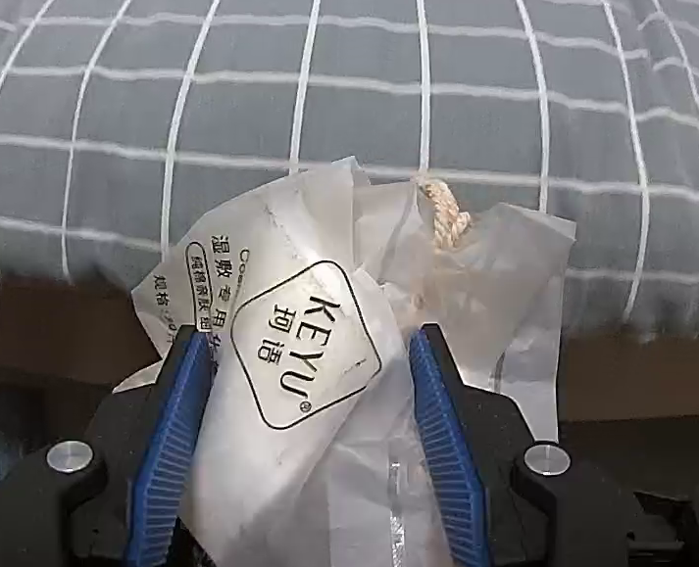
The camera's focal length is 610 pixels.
<question>What distance separates the spot at (86, 309) from the camera? Round it.</question>
<answer>Approximately 31 centimeters.</answer>
<question>Compute the depth of the spot at (668, 64) in camera coordinates. Round it.</question>
<answer>Approximately 25 centimeters.</answer>
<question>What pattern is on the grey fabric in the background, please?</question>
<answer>A grid of white lines</answer>
<question>Now find how far the crumpled white plastic bag at (330, 401) is from the spot at (668, 64). Round it.</question>
<answer>Approximately 25 centimeters.</answer>
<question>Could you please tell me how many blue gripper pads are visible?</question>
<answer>There are two blue gripper pads.</answer>
<question>What's the depth to the crumpled white plastic bag at (330, 401)? Round it.</question>
<answer>Approximately 10 centimeters.</answer>
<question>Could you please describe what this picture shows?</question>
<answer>A gripper with blue-padded jaws is around a crumpled, translucent white plastic bag with printed text, in front of grey and white fabric.</answer>
